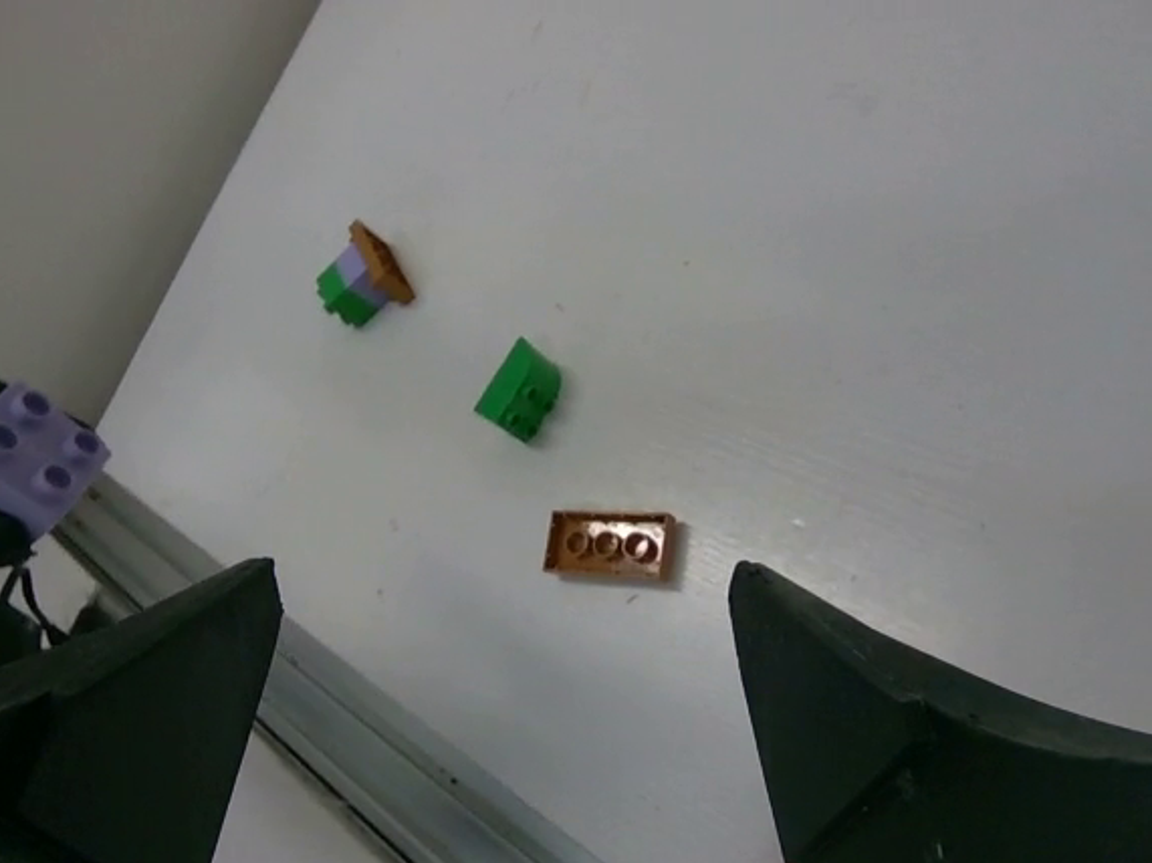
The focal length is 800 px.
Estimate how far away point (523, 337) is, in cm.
46.2
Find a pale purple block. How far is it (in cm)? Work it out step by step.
Position in the image: (350, 267)
Endpoints: (342, 252), (378, 308)
Size in pixels = √((378 − 342)² + (308 − 252)²) = 67 px
Physical size ≈ 4.3 cm
Distance = focal length × physical size ÷ size in pixels = 800 × 4.3 ÷ 67 = 51.3 cm
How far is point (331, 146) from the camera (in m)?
0.64
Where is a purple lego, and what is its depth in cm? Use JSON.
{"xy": [23, 458], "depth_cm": 20.6}
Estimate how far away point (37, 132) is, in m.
0.66
